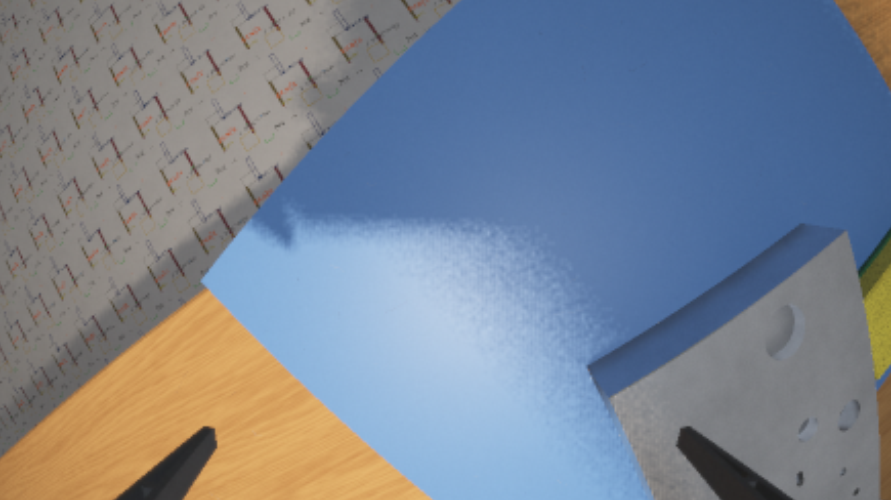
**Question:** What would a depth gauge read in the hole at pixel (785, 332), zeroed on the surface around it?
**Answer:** 1 centimetre

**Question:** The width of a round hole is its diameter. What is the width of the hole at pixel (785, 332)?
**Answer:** 3 centimetres

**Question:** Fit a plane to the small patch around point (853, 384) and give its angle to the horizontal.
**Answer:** 0 degrees

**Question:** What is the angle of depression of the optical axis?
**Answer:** 83 degrees

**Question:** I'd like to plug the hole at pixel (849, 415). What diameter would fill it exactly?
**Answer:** 2 centimetres

